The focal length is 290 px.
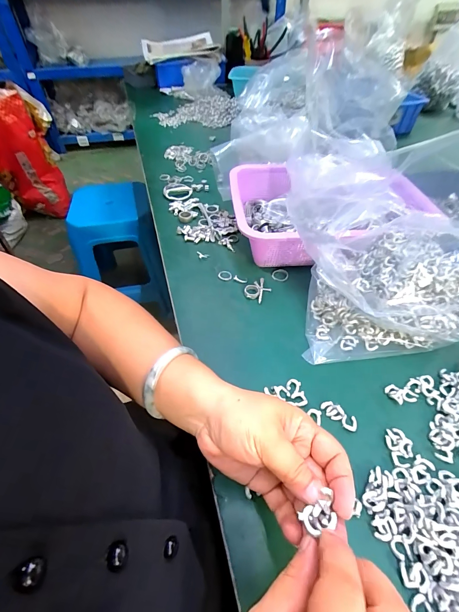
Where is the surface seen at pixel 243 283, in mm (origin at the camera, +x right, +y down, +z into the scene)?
(21, -33, 429)

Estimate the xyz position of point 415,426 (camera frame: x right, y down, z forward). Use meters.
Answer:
(0.190, 0.123, 0.297)

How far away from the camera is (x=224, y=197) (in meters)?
0.595

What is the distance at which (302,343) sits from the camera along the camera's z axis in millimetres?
363

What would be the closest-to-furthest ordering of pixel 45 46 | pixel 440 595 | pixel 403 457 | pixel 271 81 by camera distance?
pixel 440 595 < pixel 403 457 < pixel 271 81 < pixel 45 46

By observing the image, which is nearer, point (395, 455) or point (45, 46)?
point (395, 455)

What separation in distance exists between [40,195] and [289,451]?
6.653 feet

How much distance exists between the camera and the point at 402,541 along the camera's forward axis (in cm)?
23.0

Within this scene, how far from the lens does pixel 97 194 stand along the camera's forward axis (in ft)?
3.540

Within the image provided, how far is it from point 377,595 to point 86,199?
1211 mm

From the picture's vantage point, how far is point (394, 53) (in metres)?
1.161

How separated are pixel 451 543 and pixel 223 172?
0.603 metres

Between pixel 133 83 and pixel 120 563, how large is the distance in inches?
53.67

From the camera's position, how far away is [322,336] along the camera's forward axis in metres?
0.367

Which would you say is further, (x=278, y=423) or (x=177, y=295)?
(x=177, y=295)

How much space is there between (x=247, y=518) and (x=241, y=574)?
3.5cm

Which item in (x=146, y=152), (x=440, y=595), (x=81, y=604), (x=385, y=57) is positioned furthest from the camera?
(x=385, y=57)

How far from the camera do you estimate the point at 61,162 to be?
2.344m

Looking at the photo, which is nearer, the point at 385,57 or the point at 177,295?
the point at 177,295

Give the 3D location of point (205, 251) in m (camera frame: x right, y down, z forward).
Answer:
(-0.040, -0.089, 0.482)

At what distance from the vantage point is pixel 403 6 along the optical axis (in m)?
1.088

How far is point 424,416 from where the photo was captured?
303mm

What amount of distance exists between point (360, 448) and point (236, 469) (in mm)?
135
